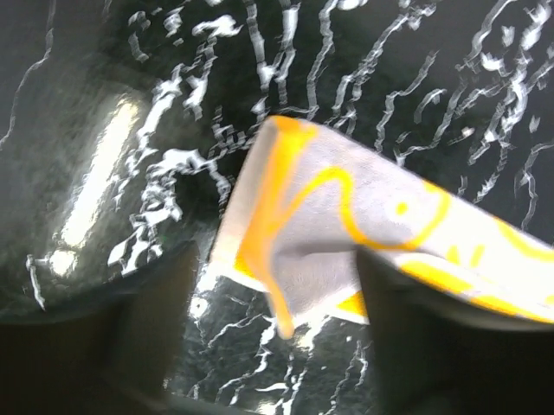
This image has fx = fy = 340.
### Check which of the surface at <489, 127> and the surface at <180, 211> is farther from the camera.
surface at <489, 127>

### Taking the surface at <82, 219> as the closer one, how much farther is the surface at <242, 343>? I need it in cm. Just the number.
4.5

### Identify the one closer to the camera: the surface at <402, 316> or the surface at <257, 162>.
surface at <402, 316>

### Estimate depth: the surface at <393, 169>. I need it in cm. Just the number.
22.5

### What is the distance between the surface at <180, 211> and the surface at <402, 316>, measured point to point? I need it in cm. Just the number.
14.8

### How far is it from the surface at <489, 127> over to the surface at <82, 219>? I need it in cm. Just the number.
27.8

